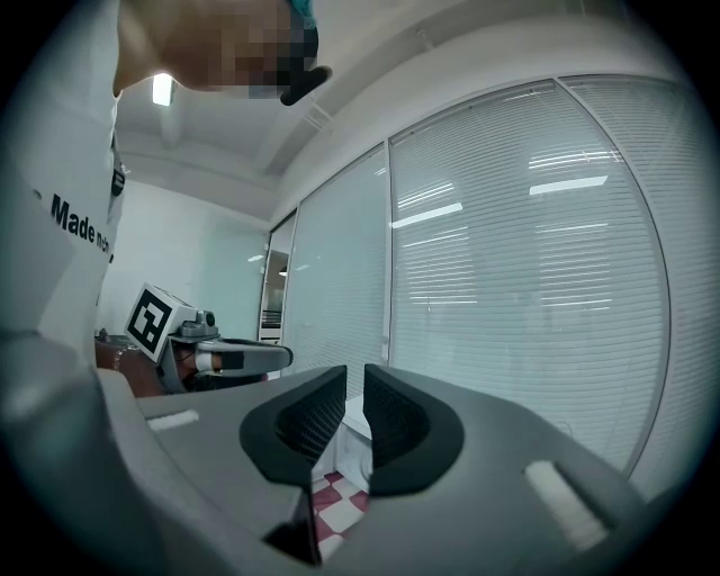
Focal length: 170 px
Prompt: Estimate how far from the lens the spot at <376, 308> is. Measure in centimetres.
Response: 88.3 centimetres.

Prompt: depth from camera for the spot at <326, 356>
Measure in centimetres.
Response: 109.9 centimetres.

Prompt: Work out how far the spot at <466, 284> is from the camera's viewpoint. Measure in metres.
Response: 0.624 metres.

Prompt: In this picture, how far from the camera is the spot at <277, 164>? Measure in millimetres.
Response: 2552 millimetres.

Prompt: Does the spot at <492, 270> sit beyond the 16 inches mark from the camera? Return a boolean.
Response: True

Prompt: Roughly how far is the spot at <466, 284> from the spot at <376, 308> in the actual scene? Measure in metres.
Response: 0.451 metres.

